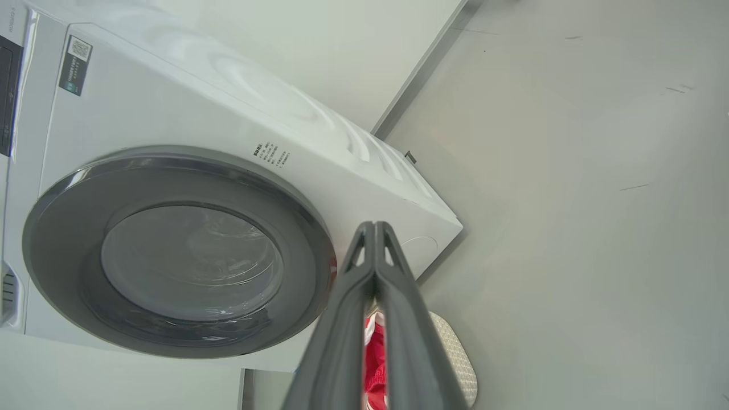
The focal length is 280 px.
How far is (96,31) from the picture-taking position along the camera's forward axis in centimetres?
24.2

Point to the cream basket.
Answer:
(455, 353)

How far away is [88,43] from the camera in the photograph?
0.231m

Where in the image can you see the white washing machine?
(188, 96)
